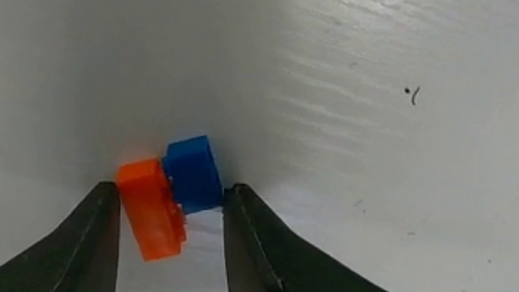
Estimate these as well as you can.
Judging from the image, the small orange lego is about 2.5 centimetres long.
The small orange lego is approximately 1.1 centimetres in width.
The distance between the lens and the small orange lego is 14.5 centimetres.
